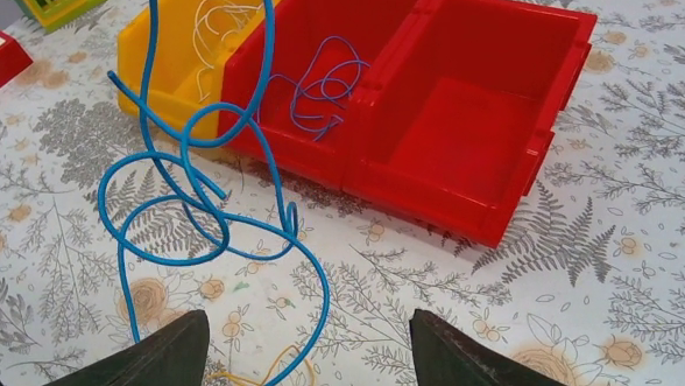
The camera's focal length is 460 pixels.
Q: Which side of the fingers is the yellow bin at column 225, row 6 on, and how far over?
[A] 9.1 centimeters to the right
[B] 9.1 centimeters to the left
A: [B]
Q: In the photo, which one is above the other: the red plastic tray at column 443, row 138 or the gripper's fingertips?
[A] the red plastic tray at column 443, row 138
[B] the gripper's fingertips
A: [A]
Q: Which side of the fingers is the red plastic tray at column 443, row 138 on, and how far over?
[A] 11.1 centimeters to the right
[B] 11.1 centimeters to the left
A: [A]
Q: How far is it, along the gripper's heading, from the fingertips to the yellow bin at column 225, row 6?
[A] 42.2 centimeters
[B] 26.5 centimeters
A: [A]
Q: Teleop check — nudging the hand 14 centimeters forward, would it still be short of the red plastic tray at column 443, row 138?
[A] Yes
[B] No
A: [A]
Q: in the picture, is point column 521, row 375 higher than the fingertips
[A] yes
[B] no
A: [B]
